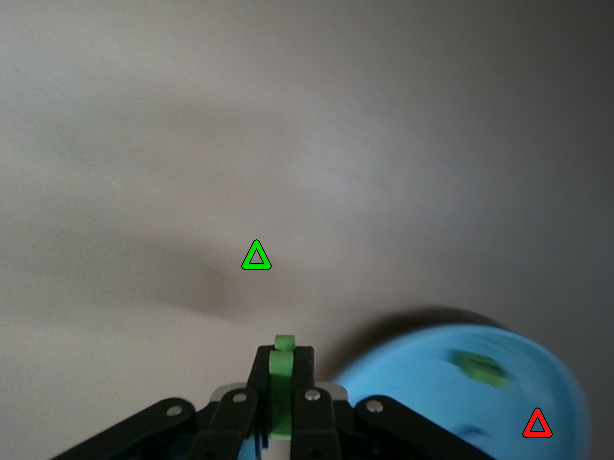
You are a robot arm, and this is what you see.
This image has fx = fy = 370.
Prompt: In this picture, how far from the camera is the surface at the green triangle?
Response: About 8.7 inches.

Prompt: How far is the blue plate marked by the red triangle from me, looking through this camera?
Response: Estimated at 10.3 inches.

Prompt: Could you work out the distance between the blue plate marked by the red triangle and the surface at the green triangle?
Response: Close to 9.1 inches.

